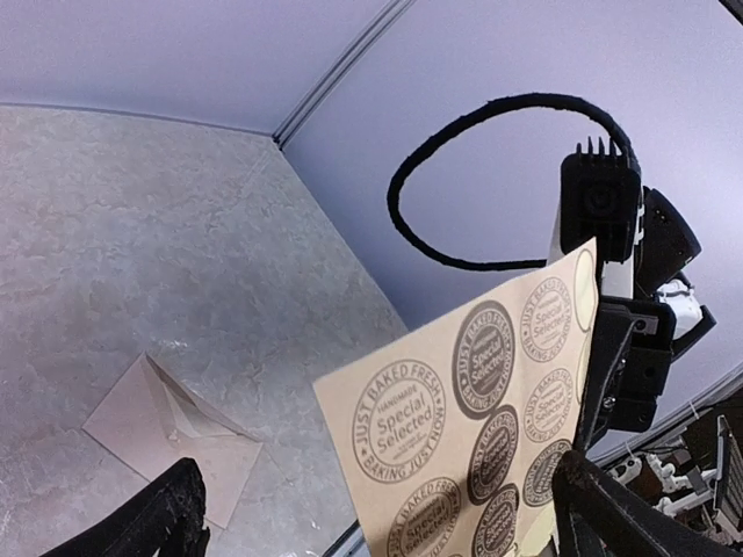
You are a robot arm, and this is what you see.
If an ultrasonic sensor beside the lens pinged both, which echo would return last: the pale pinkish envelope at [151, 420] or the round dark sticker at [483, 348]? the pale pinkish envelope
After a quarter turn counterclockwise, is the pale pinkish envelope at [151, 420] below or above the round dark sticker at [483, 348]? below
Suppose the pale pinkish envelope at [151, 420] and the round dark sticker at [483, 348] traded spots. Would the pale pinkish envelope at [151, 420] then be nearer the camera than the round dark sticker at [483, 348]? yes
